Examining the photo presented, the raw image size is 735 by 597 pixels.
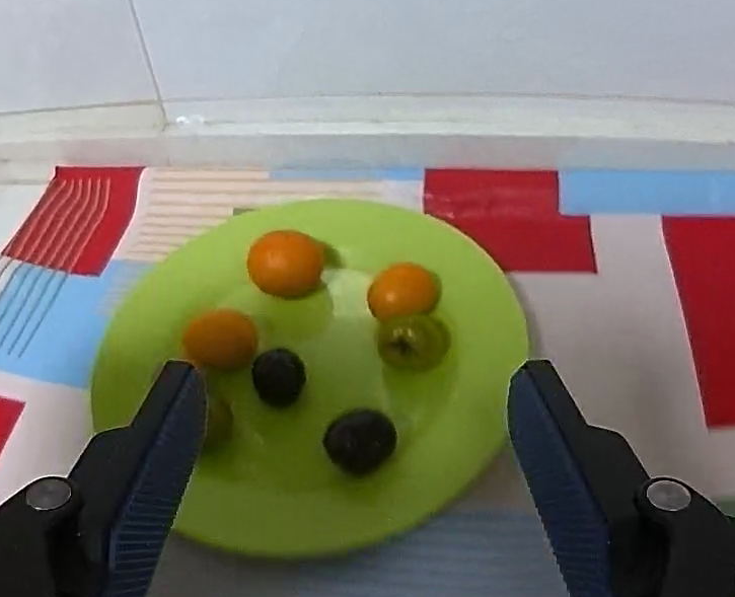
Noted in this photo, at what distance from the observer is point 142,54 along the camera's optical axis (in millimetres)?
381

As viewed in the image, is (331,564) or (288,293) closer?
(331,564)

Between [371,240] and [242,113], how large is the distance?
5.37 inches

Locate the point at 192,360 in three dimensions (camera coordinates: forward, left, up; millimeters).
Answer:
(306, 88, -33)

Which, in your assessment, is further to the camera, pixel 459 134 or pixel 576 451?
pixel 459 134

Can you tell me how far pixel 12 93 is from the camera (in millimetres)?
423

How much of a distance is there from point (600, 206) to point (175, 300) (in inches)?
10.16

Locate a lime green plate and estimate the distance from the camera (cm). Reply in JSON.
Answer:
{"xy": [450, 298], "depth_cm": 32.1}

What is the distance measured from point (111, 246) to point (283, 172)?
0.129 metres

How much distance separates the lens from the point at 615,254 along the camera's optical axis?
34.6 cm

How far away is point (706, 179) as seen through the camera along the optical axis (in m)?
0.352

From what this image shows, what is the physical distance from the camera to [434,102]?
1.235 ft

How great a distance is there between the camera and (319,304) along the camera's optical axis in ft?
1.115

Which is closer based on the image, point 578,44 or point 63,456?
point 63,456

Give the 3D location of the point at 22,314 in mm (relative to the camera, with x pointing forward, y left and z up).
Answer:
(359, 220, -17)

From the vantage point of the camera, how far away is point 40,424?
304 millimetres

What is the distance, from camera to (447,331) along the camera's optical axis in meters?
0.309

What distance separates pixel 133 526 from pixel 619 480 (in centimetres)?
7.0
